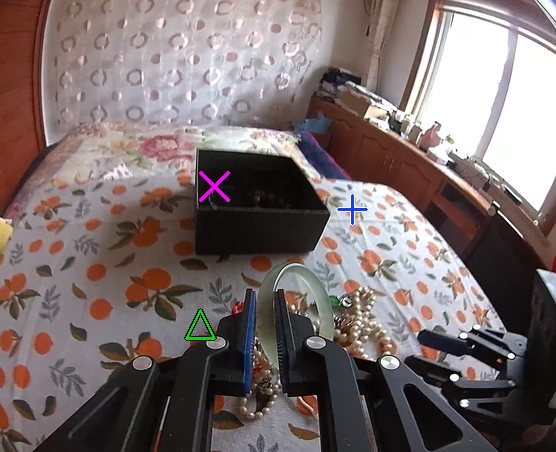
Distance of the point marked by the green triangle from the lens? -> It's about 17 centimetres away.
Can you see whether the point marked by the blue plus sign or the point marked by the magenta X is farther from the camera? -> The point marked by the blue plus sign, I'd say.
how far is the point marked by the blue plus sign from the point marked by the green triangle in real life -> I'd say 29 centimetres.
